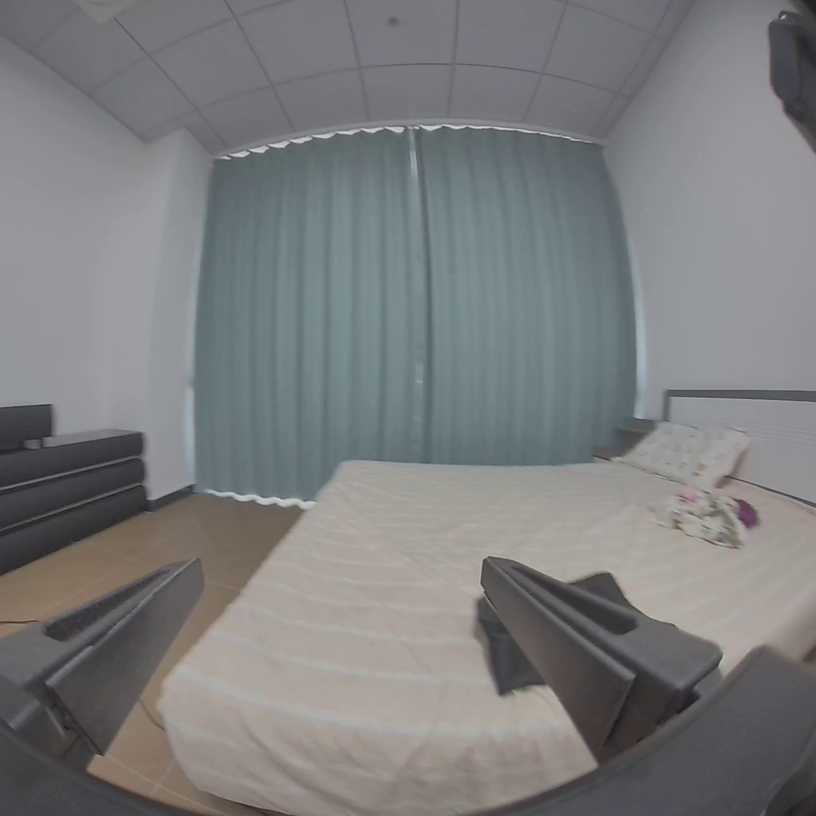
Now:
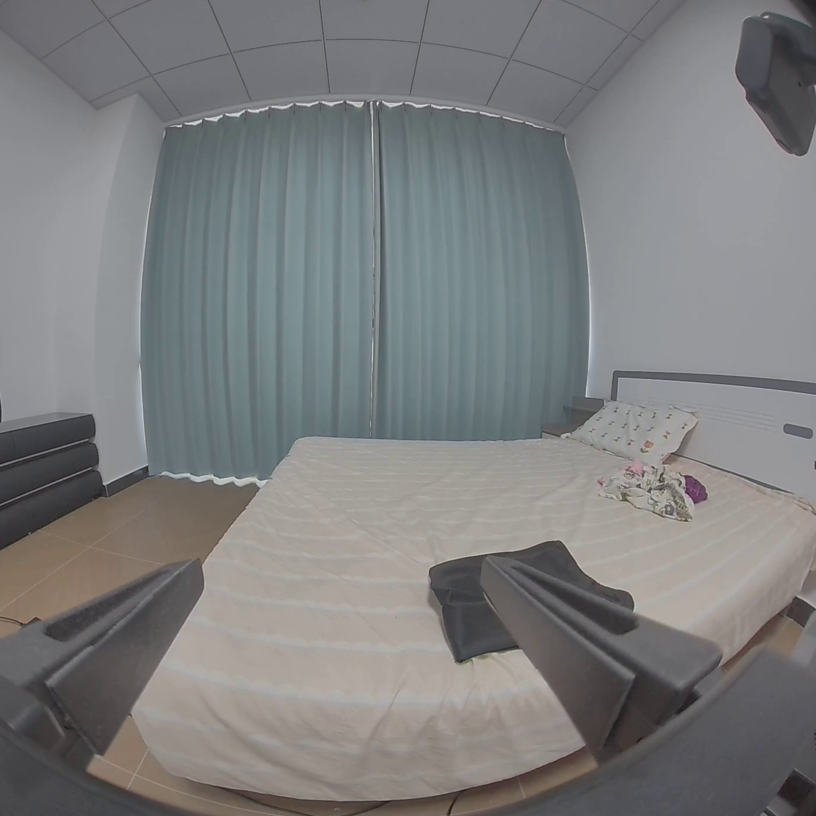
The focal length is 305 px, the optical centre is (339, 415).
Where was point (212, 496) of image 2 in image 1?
[256, 516]
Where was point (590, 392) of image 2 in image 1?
[641, 413]
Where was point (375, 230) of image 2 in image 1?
[419, 254]
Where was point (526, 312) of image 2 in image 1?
[574, 332]
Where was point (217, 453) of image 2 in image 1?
[262, 473]
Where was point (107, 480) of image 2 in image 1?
[153, 496]
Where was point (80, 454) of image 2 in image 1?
[128, 470]
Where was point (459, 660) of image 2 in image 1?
[501, 693]
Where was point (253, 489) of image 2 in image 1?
[297, 511]
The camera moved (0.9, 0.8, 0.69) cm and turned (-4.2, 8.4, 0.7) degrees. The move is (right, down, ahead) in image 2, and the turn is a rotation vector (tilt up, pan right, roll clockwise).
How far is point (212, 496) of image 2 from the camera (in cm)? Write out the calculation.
Match in image 1: (256, 516)
Lens distortion: too large to triangulate
Depth by eye: about 185.5 cm
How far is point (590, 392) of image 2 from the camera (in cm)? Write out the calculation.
Match in image 1: (641, 413)
Lens distortion: too large to triangulate
Depth by eye: about 186.5 cm
